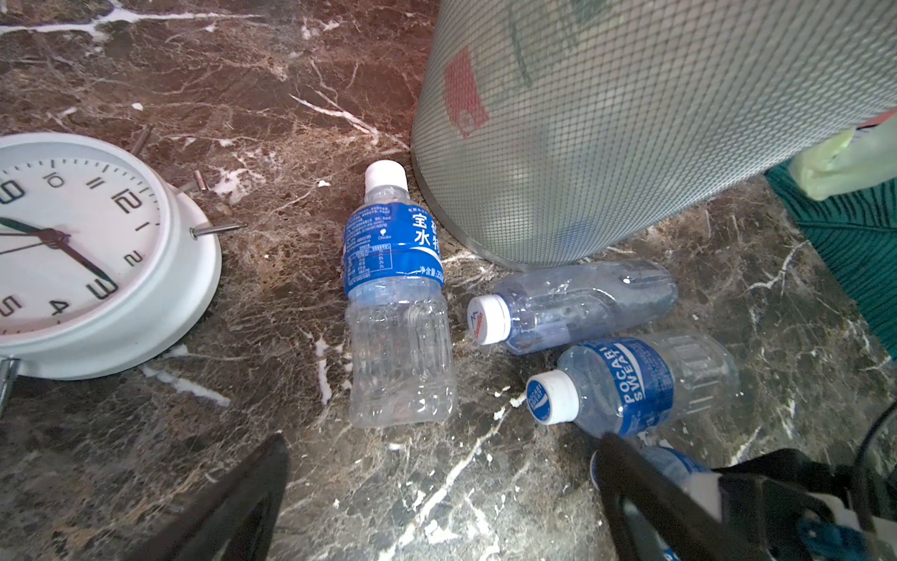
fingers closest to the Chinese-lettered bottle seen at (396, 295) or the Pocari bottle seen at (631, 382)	the Chinese-lettered bottle
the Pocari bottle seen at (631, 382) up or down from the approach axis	down
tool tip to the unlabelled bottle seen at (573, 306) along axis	13 centimeters
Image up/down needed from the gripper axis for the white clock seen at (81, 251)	up
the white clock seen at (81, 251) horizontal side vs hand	left
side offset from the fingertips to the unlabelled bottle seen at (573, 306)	right 10 centimeters
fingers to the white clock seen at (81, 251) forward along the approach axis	8 centimeters
